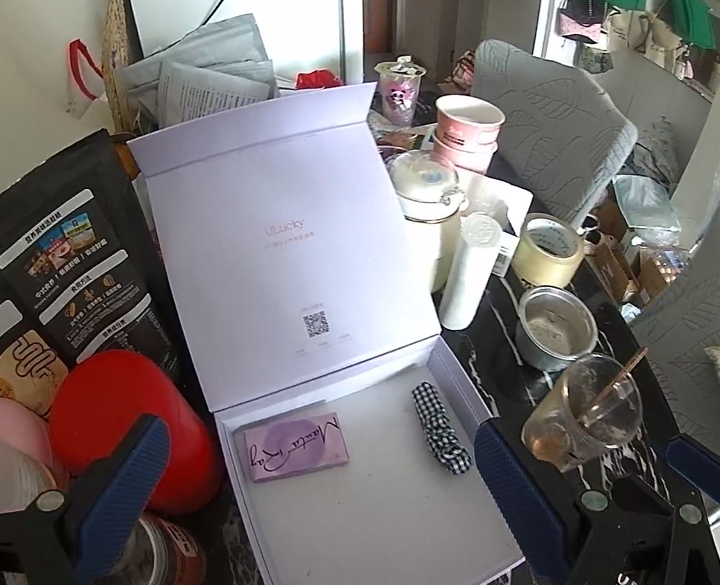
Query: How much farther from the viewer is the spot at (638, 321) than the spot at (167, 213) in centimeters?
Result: 25.3
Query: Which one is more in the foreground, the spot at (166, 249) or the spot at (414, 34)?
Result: spot at (166, 249)
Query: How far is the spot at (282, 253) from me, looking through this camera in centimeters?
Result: 33.9
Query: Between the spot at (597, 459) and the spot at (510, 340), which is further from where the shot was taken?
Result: spot at (510, 340)
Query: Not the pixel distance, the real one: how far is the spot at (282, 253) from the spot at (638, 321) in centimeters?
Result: 61.7
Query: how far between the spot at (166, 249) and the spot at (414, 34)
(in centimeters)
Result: 352.3
